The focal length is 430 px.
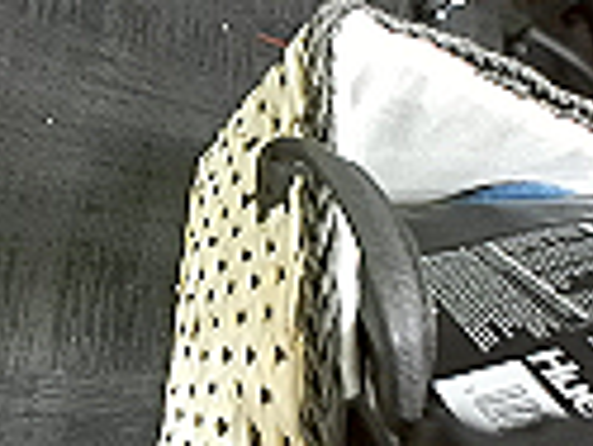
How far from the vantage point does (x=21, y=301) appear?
516 millimetres

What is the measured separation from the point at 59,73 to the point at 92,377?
16.14 inches

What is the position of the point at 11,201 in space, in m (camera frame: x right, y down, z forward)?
(-0.355, -0.026, 0.531)

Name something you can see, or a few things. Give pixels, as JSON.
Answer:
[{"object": "basket", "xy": [249, 272]}]

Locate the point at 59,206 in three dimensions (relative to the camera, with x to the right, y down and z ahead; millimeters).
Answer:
(-310, -21, 557)

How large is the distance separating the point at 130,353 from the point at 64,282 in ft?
0.416

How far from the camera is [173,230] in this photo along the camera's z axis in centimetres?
62.6

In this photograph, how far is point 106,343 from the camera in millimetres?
555

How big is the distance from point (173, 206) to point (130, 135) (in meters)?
0.118

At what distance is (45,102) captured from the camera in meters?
0.570

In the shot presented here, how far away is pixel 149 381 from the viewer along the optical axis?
572 millimetres

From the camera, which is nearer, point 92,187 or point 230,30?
point 92,187

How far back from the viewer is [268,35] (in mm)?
769

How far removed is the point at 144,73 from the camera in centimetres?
64.6

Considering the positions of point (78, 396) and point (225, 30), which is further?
point (225, 30)

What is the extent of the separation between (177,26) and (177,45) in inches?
1.28

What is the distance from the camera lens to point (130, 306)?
0.577 m
